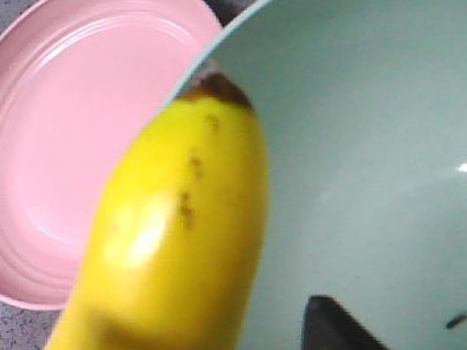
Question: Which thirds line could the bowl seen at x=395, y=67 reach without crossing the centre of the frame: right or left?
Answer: right

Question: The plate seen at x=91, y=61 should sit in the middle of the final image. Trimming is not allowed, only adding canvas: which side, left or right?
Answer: left

